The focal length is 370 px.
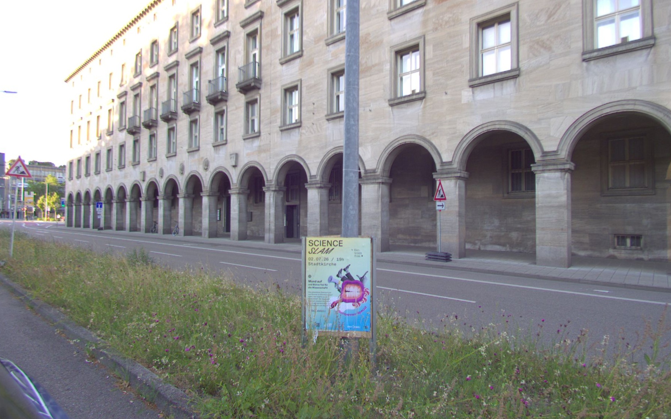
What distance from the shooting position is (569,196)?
1217 cm

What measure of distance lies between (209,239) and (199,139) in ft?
23.9

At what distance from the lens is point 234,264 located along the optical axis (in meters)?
12.6

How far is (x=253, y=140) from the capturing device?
75.8ft

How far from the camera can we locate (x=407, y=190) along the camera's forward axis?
19829mm

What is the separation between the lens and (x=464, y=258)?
14677 millimetres

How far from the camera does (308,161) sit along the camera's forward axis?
19.8 m

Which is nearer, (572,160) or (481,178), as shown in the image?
(572,160)

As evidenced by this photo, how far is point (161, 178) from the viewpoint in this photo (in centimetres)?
3147

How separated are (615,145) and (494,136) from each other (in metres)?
4.43

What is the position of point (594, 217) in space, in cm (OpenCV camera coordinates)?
(995, 30, 1450)

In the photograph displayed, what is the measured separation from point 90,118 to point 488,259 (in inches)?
1905

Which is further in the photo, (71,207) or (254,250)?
(71,207)

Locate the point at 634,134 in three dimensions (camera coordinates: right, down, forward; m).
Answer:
(11.00, -2.68, 13.86)

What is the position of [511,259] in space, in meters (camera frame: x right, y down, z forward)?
(6.58, 1.84, 14.11)

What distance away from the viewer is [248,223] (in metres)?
29.0

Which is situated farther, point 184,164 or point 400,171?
point 184,164

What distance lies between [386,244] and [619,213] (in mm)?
8853

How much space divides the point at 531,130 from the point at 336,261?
27.5 feet

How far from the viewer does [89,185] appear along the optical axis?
44.2 metres

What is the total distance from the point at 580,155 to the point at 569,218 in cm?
417

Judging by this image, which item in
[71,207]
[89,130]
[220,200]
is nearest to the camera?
[220,200]

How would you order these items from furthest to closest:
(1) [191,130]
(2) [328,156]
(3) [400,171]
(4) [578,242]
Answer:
(1) [191,130] > (3) [400,171] > (2) [328,156] > (4) [578,242]
